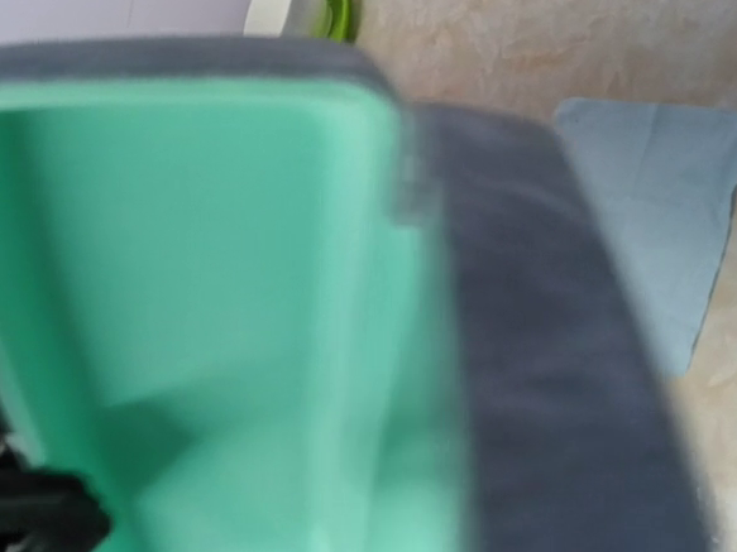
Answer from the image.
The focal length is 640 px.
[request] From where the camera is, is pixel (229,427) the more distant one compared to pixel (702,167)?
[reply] no
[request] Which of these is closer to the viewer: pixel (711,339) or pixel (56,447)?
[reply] pixel (56,447)
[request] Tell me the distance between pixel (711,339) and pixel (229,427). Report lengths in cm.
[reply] 26.4
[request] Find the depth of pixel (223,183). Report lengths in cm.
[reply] 8.5
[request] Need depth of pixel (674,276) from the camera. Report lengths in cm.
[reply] 31.5
